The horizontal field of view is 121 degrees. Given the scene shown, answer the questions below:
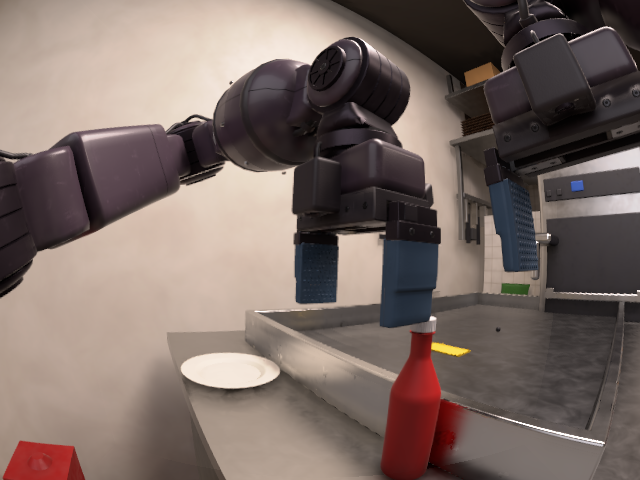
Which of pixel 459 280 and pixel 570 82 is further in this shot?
pixel 459 280

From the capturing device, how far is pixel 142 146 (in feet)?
1.000

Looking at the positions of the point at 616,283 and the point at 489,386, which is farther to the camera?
the point at 616,283

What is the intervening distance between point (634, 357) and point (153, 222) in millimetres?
1890

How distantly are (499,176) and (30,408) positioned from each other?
66.13 inches

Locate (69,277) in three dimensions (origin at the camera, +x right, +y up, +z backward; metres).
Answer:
(-1.013, -0.152, -0.924)

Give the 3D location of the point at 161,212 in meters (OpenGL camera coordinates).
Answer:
(-0.670, 0.116, -1.155)

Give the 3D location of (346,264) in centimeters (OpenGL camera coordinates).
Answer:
(14.7, -13.6, -166.9)

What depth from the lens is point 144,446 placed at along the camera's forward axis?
101.3 centimetres

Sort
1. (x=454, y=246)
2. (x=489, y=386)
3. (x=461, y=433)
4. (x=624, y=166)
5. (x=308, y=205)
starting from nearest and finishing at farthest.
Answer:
(x=308, y=205) → (x=461, y=433) → (x=489, y=386) → (x=624, y=166) → (x=454, y=246)

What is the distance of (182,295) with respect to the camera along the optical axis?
1.192m

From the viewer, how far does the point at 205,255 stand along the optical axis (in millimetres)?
1257

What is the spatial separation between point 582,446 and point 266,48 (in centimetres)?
188.8

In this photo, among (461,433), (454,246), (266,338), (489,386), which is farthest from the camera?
(454,246)

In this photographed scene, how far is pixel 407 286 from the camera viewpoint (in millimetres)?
166

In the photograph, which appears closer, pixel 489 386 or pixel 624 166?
pixel 489 386

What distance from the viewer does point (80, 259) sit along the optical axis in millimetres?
955

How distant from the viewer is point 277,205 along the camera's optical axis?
145.5 centimetres

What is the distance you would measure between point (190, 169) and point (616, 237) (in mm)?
1865

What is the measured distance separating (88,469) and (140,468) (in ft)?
0.905

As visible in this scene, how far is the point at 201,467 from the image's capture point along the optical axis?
90.2 centimetres

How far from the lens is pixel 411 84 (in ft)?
6.875

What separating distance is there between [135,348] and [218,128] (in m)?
1.160
